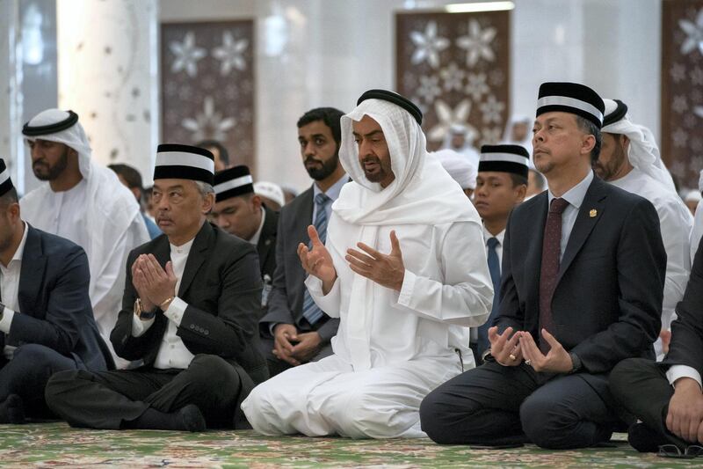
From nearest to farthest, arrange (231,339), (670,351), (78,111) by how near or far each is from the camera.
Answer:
(670,351)
(231,339)
(78,111)

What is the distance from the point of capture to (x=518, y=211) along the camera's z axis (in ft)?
29.4

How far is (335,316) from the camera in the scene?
970 cm

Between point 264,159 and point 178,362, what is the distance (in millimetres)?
14909

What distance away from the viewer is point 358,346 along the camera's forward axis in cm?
934

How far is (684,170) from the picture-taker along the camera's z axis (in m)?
23.5

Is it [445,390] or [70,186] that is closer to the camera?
[445,390]

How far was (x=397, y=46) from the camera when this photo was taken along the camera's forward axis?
80.4 ft

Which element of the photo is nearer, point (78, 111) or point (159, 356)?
point (159, 356)

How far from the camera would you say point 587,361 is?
8.23 metres

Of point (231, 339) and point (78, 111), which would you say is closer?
point (231, 339)

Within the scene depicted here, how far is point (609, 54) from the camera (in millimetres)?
23031

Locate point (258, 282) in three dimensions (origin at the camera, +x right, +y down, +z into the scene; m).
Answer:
(-0.38, 0.20, 10.03)

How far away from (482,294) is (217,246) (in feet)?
4.34

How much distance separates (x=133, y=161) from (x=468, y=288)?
6.64m

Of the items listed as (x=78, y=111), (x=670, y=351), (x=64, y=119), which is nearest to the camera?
(x=670, y=351)

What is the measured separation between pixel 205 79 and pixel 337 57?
4.92 ft

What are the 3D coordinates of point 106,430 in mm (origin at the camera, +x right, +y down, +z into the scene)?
(-952, 762, 9413)

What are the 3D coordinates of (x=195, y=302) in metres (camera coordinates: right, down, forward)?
(-0.64, 0.28, 9.86)

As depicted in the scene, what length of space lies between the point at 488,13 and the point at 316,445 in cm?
1589

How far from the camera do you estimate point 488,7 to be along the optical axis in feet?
78.8

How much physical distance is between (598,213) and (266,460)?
1.62 metres

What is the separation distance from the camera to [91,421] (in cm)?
956
